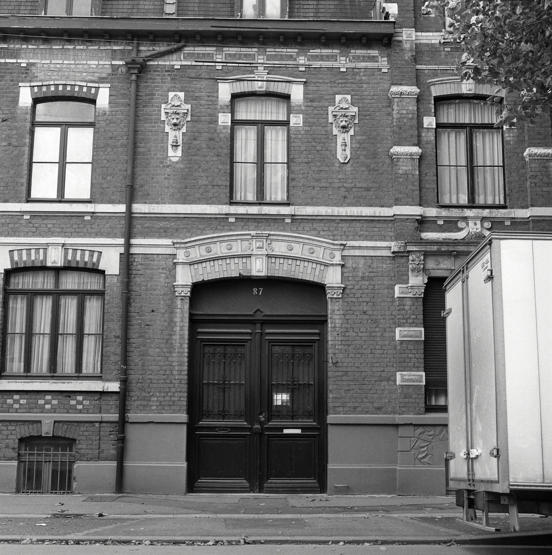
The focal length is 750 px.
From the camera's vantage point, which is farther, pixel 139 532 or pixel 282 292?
pixel 282 292

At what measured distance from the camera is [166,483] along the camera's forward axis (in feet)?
43.5

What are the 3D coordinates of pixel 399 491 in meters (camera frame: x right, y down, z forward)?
(2.17, 3.74, 13.18)

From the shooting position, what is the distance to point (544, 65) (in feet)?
34.7

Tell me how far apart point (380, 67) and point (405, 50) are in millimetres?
556

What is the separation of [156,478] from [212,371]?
6.96 feet

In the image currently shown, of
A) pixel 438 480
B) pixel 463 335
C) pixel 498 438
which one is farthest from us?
pixel 438 480

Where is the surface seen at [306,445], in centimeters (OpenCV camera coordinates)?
(55, 308, 1382)

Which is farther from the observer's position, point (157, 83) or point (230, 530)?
point (157, 83)

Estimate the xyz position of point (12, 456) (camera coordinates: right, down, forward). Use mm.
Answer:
(-4661, 3160, 13344)

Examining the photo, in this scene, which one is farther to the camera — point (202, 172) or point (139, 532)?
point (202, 172)

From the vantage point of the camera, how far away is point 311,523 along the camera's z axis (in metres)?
10.6

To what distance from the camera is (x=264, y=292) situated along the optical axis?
14172mm

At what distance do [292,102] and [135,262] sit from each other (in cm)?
424

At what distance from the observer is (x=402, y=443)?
1337cm

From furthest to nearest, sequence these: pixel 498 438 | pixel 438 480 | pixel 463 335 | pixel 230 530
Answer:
pixel 438 480
pixel 230 530
pixel 463 335
pixel 498 438

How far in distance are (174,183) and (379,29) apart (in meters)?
4.86

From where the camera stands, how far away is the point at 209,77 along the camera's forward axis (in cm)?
1438

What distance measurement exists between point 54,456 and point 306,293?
17.8 ft

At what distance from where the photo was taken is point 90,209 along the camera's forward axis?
45.5 feet

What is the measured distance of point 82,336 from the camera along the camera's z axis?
13922mm

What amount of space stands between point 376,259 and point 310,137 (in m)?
2.63

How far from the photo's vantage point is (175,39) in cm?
1444
